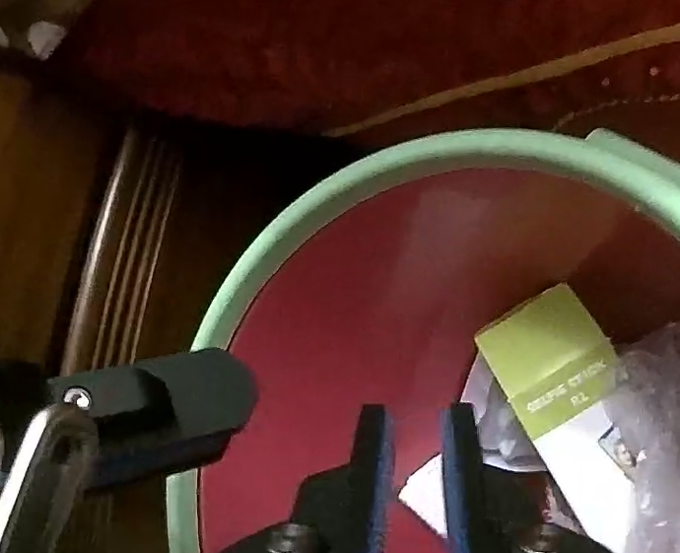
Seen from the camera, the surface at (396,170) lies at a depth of 8 inches.
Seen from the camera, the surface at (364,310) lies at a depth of 11 inches.
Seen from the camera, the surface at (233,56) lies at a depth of 11 inches.
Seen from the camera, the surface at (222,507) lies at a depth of 10 inches.
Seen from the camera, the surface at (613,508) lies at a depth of 9 inches.
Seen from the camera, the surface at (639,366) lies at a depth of 9 inches.
